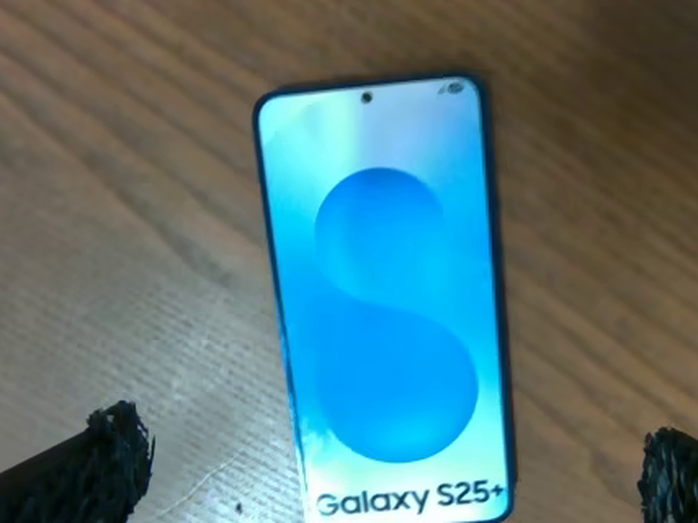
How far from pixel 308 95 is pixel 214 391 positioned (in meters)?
0.109

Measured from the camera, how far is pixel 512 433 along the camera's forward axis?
0.607 feet

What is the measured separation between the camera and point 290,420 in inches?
7.75

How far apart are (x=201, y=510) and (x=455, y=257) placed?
13.5 centimetres

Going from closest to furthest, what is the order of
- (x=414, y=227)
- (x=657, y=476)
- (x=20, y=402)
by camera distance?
(x=657, y=476)
(x=414, y=227)
(x=20, y=402)

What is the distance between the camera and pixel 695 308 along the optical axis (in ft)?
0.595

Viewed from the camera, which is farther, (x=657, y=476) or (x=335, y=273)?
(x=335, y=273)

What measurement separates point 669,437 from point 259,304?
13.7 cm

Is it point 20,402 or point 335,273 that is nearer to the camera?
point 335,273

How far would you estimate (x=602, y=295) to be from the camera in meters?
0.183

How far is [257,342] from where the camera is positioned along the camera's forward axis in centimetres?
19.4

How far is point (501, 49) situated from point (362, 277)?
89 mm

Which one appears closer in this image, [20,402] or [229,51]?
[229,51]

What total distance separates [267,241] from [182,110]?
5.2cm

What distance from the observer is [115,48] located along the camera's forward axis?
18.3cm

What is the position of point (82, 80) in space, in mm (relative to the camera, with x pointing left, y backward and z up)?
(88, -185, 60)

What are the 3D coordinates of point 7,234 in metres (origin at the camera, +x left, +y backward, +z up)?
(0.118, -0.194, 0.009)

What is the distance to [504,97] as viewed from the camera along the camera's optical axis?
176 millimetres

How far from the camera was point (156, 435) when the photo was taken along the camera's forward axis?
201 mm

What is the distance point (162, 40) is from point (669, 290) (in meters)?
0.195

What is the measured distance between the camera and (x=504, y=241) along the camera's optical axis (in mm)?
182

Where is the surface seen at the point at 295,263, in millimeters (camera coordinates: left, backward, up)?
(17, -178, -1)

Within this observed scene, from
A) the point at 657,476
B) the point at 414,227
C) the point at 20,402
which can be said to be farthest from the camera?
the point at 20,402
